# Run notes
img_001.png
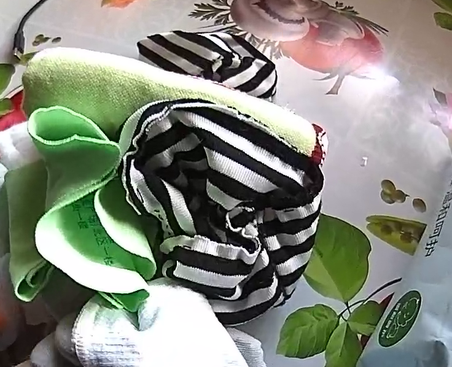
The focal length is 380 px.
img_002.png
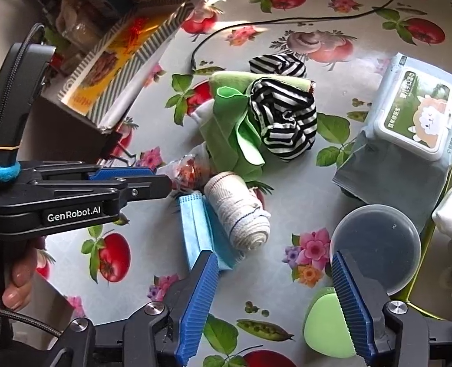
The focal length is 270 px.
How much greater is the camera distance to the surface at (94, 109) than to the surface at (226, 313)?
190 millimetres.
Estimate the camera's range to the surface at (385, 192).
199 millimetres.
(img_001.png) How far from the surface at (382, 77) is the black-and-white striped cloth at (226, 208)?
147 millimetres.
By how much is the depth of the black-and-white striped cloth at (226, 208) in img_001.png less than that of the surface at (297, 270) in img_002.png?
115 millimetres.
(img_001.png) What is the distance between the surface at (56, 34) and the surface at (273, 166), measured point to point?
207 millimetres.
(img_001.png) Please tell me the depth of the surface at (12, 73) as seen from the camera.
231 millimetres.
